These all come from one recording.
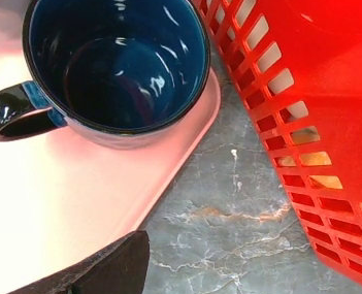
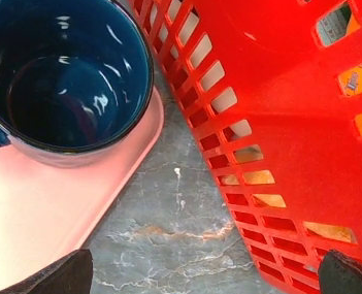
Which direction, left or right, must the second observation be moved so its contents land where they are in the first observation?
right

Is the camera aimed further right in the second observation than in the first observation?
yes

